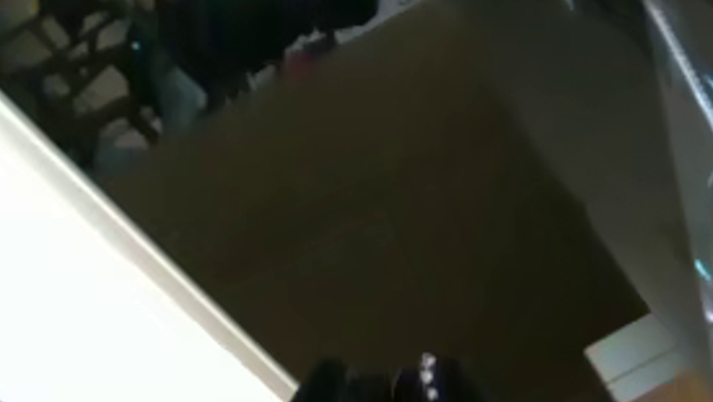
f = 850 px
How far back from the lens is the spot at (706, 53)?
3478 mm

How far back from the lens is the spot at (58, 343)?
653 mm

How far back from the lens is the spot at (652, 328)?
1110 mm

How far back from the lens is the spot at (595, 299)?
1158 mm

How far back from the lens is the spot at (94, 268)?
612 mm

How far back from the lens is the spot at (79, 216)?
583 mm

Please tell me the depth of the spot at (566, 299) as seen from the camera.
1175 mm

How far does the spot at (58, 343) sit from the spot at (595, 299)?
745 mm

